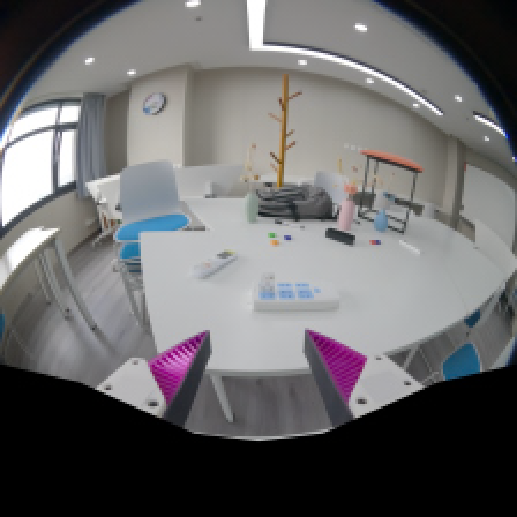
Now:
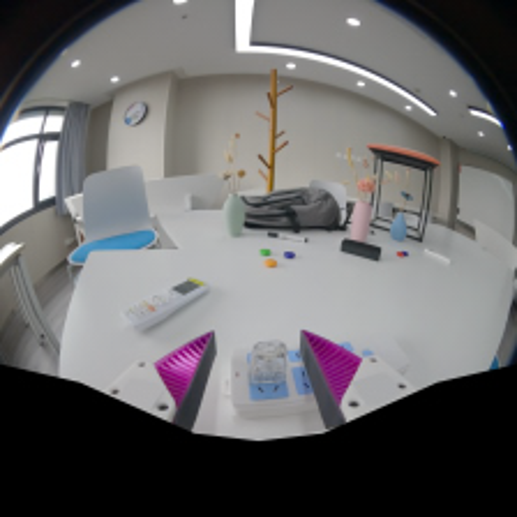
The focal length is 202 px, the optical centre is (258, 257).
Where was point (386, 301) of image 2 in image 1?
[344, 270]
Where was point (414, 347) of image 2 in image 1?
[353, 297]
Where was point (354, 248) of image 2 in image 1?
[335, 235]
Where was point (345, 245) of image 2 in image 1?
[328, 233]
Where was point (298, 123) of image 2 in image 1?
[309, 115]
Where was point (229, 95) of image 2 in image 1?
[244, 88]
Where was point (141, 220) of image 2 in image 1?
[172, 205]
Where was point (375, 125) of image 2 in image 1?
[383, 120]
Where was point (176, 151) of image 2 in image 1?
[194, 138]
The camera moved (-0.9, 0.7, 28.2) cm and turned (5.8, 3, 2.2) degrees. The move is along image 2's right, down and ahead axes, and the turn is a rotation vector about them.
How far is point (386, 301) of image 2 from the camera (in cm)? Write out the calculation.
In image 1: (344, 270)
Lens distortion: too large to triangulate
Depth by eye ≈ 34.7 cm
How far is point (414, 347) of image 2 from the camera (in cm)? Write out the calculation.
In image 1: (353, 297)
Lens distortion: too large to triangulate
Depth by eye ≈ 22.1 cm
